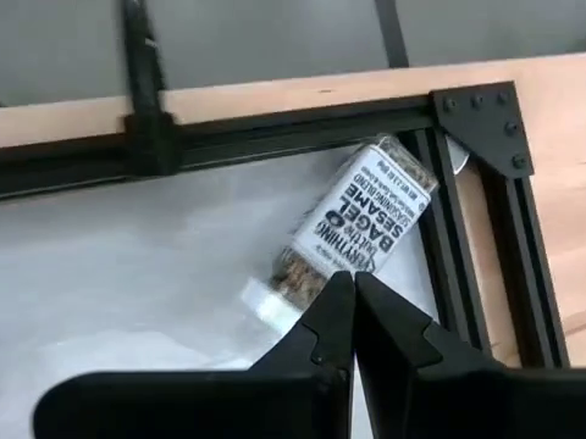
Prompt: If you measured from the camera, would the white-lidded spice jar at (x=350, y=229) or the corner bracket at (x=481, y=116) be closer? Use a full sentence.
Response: Of the white-lidded spice jar at (x=350, y=229) and the corner bracket at (x=481, y=116), the shallower in depth is the white-lidded spice jar.

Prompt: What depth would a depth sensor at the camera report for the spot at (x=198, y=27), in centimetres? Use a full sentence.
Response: The spot at (x=198, y=27) has a depth from the camera of 103.8cm.

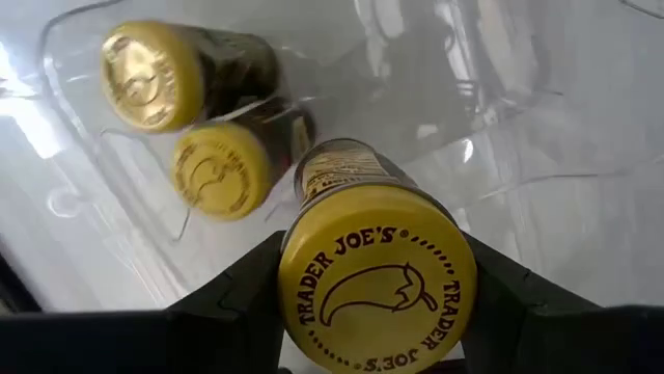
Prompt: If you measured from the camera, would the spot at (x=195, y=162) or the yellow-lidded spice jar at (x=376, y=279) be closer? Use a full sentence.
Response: Of the spot at (x=195, y=162) and the yellow-lidded spice jar at (x=376, y=279), the shallower in depth is the yellow-lidded spice jar at (x=376, y=279).

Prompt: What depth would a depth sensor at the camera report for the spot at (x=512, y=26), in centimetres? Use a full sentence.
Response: The spot at (x=512, y=26) has a depth from the camera of 22.2cm.

